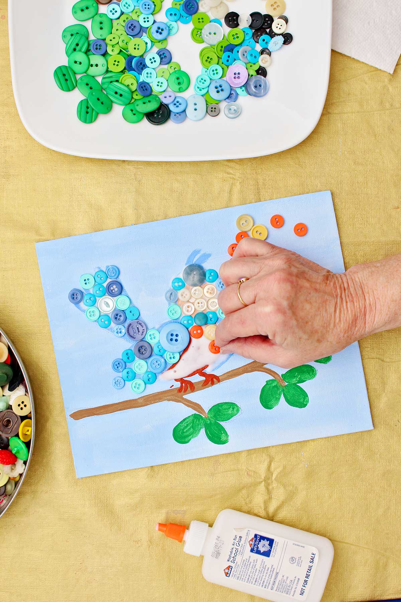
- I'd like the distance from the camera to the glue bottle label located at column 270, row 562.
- 48.7 centimeters
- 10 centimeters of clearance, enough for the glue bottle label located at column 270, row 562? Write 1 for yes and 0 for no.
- 1
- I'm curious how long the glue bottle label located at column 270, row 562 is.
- 9.0 centimeters
